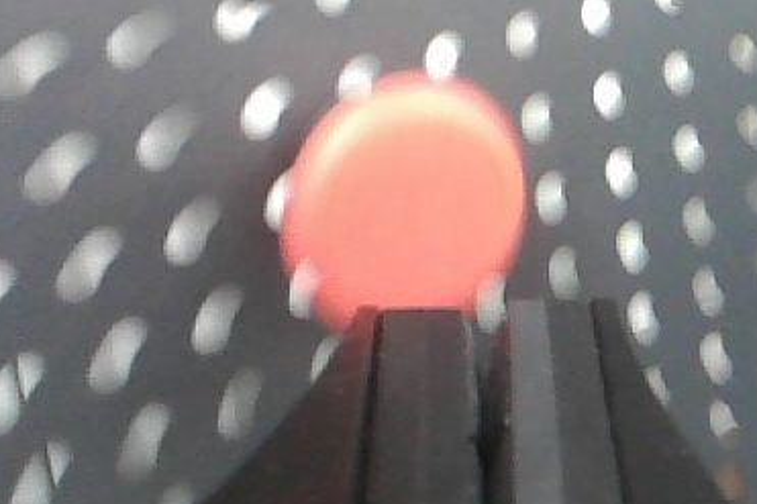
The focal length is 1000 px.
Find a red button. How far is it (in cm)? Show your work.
Location: (405, 215)
Endpoints: (286, 212), (523, 178)
Apparent size = sqrt((523 - 286)**2 + (212 - 178)**2) = 239 px
Actual size ~ 3.8 cm
Distance from the camera = focal length * actual size / apparent size = 1000 * 3.8 / 239 = 15.9 cm
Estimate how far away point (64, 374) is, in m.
0.16
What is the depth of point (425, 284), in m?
0.16
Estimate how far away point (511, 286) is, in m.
0.19
